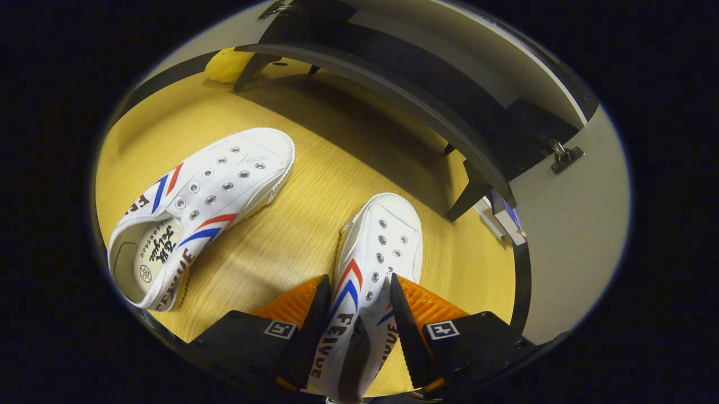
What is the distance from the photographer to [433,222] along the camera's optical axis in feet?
0.797

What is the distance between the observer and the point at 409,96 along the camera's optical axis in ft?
0.504

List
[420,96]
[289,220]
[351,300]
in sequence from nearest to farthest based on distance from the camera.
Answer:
[351,300] → [289,220] → [420,96]

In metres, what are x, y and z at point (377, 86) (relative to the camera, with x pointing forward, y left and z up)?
(0.141, -0.017, 0.136)

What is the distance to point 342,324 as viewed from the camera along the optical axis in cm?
8.2

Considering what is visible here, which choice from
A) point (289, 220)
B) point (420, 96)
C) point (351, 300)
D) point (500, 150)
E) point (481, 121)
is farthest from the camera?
point (481, 121)

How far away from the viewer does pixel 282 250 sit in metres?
0.124

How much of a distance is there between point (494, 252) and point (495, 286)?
0.101 m

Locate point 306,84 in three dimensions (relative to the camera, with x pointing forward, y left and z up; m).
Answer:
(0.292, 0.117, 0.301)

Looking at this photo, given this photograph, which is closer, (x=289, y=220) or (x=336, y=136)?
(x=289, y=220)

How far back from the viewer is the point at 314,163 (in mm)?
189

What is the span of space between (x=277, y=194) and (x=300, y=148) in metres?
0.078

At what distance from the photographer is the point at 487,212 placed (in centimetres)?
35.5

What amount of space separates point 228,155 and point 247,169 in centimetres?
2.5

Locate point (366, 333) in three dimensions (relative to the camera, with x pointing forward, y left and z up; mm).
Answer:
(92, -4, -99)

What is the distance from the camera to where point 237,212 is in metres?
0.088

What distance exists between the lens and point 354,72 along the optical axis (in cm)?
13.4

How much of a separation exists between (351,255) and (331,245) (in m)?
0.036

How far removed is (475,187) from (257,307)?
0.295 meters

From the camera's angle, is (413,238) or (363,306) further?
(413,238)

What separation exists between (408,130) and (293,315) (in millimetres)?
449

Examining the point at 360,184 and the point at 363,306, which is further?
the point at 360,184

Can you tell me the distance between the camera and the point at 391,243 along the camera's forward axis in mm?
142
